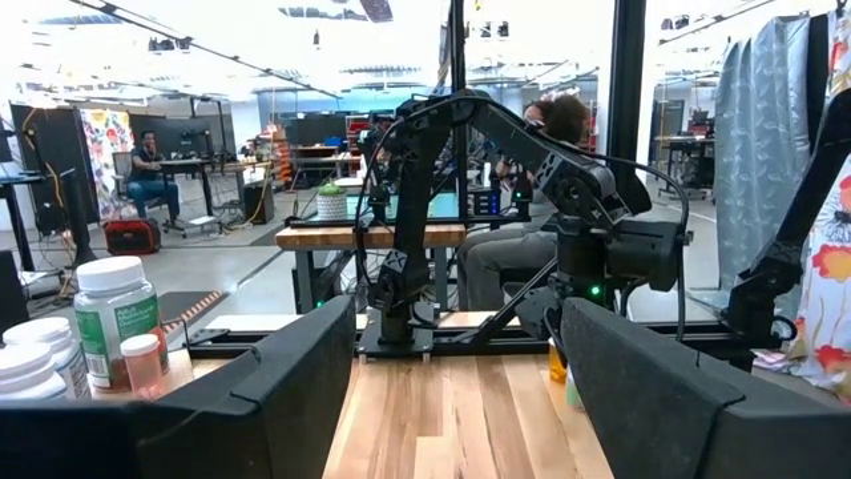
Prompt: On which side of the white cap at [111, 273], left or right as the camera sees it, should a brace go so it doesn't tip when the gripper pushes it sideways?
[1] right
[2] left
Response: [2]

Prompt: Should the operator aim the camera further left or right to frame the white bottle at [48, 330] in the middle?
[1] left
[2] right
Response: [1]

